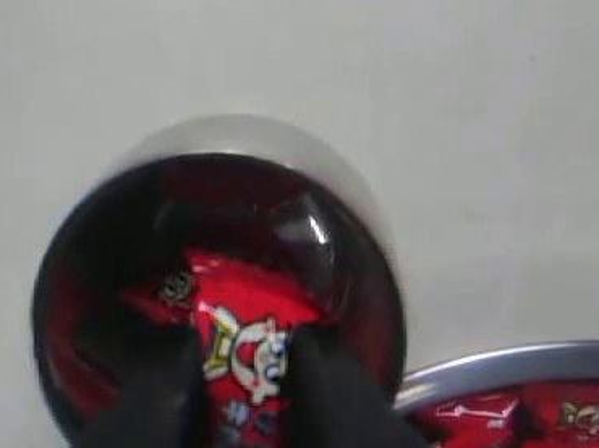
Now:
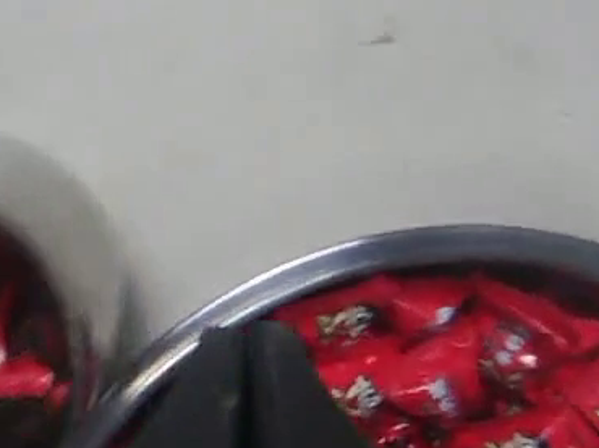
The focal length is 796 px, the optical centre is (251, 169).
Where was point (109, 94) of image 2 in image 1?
[410, 124]
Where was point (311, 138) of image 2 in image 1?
[594, 223]
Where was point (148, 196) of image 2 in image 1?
[415, 230]
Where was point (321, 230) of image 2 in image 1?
[574, 316]
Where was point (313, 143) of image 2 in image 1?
[594, 228]
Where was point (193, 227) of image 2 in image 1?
[448, 273]
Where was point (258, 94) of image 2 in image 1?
[554, 165]
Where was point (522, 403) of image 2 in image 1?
out of view
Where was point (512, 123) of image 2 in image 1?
out of view
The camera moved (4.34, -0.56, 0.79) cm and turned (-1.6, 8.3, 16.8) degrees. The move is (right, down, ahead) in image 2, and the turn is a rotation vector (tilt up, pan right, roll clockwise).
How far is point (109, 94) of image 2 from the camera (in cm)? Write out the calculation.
In image 1: (410, 124)
Lens distortion: small
Corrected for the turn = (410, 124) rotated by (1.6, -8.3, -16.8) degrees = (272, 76)
Shift in x = 272 - 109 = 163 px
Pixels from centre = 272 - 251 = 21 px
Depth = (focal length × move right - pixels from centre × move ahead) / shift = (796 × 4.34 - 21 × 0.79) / 163 = (3454.64 - 16.59) / 163 = 3438.05 / 163 = 21.1 cm
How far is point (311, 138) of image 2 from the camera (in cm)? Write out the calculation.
In image 1: (594, 223)
Lens distortion: small
Corrected for the turn = (594, 223) rotated by (1.6, -8.3, -16.8) degrees = (464, 119)
Shift in x = 464 - 311 = 153 px
Pixels from centre = 464 - 251 = 213 px
Depth = (focal length × move right - pixels from centre × move ahead) / shift = (796 × 4.34 - 213 × 0.79) / 153 = (3454.64 - 168.27) / 153 = 3286.37 / 153 = 21.5 cm
